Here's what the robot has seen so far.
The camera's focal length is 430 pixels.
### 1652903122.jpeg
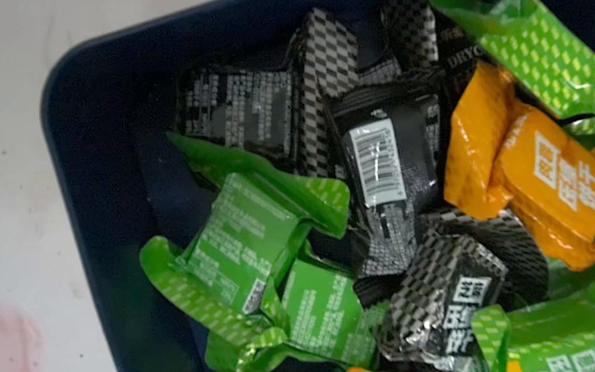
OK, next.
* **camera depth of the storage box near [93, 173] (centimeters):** 16
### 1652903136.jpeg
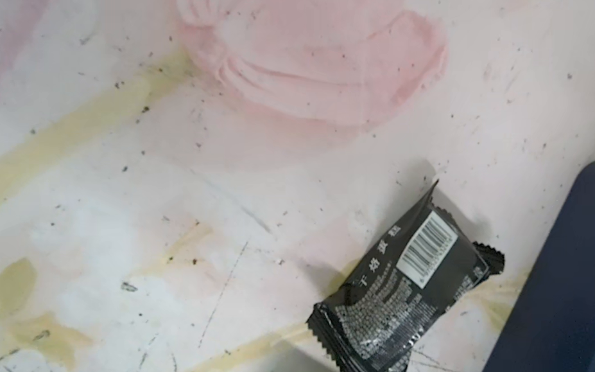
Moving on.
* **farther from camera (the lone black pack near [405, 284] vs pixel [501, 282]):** pixel [501, 282]
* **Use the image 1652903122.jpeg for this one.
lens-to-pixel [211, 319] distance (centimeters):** 17
